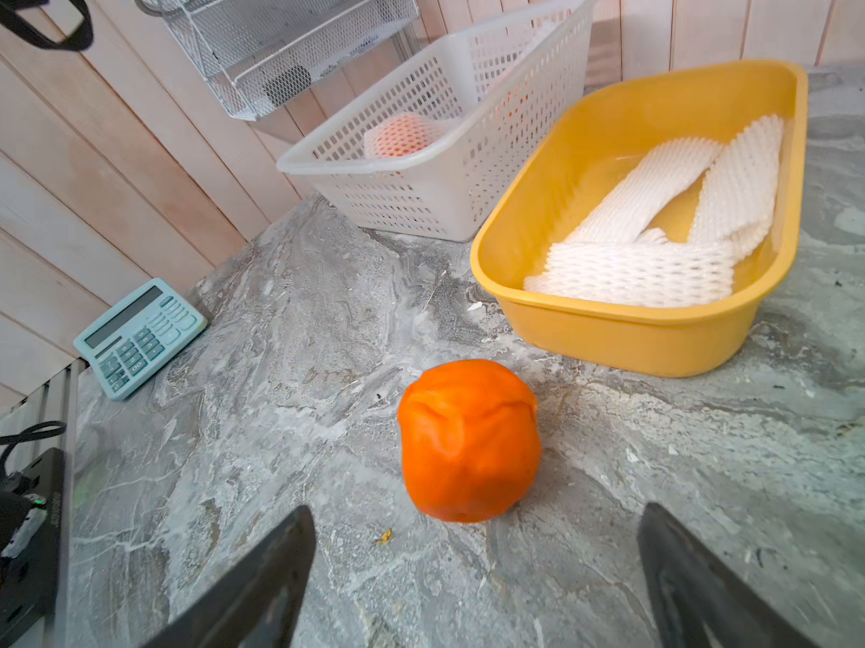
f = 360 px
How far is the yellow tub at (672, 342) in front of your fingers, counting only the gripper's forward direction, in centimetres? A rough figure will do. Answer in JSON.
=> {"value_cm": 9}
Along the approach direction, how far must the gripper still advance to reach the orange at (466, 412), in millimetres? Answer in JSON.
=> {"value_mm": 60}
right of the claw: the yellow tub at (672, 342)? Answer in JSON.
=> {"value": true}
